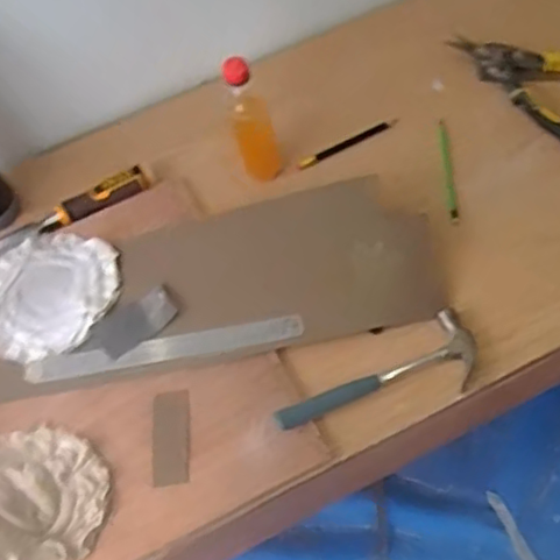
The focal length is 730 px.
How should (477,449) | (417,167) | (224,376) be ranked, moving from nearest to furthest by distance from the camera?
(224,376), (417,167), (477,449)

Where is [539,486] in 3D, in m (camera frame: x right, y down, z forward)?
(0.503, 0.397, 1.319)

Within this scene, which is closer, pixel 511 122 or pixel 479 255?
pixel 479 255

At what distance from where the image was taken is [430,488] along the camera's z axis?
1332 millimetres

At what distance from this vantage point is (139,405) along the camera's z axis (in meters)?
0.867

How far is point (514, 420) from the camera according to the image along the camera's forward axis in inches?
54.72

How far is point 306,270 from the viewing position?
0.940 metres

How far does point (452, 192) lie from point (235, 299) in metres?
0.314

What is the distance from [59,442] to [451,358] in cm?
46.1

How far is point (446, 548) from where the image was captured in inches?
50.22

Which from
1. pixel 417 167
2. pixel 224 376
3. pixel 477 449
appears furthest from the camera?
pixel 477 449

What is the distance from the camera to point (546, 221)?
0.920m

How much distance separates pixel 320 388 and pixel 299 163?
0.335m

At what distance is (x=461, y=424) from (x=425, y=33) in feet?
1.880

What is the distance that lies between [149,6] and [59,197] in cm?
27.8

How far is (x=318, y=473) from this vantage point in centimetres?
80.5

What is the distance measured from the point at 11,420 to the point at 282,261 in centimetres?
37.2

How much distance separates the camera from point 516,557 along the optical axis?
1.244 m

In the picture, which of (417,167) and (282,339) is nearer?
(282,339)

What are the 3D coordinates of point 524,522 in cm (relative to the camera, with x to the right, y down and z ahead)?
(46.2, 45.5, 127.9)

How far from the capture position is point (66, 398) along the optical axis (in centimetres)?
88.8

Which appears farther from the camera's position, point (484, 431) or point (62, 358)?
point (484, 431)

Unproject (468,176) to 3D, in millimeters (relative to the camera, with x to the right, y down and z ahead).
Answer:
(250, -134, 969)
